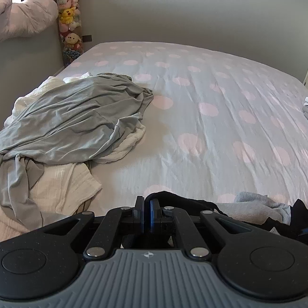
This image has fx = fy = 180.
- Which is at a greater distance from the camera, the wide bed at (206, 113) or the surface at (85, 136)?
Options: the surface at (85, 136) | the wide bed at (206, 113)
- the wide bed at (206, 113)
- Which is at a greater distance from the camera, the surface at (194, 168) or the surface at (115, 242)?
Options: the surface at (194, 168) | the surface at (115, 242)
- the surface at (194, 168)
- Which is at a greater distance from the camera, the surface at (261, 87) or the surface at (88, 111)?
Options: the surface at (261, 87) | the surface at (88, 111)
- the surface at (261, 87)
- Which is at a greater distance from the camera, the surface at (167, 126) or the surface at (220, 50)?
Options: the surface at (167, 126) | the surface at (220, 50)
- the surface at (220, 50)
